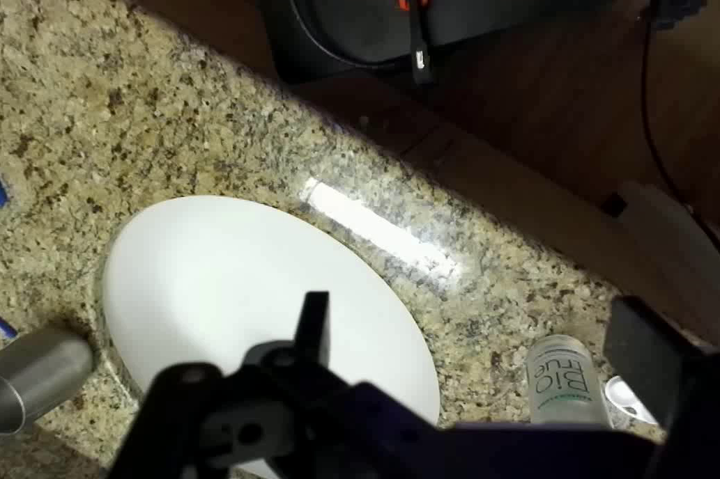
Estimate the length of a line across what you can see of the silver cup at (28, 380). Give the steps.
Real span ≈ 8.2 cm
Edges: (6, 346), (49, 411)
Span in the image = √((49 - 6)² + (411 - 346)²) = 78 px
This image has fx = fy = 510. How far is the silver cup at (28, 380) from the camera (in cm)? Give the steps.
Distance from the camera = focal length × real span / span in the image = 510 × 8.2 / 78 = 53.6 cm
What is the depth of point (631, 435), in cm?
9.5
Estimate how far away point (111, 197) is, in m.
0.540
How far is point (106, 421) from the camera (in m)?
0.654
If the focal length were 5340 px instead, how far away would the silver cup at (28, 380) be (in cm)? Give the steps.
Distance from the camera = focal length × real span / span in the image = 5340 × 8.2 / 78 = 561.4 cm
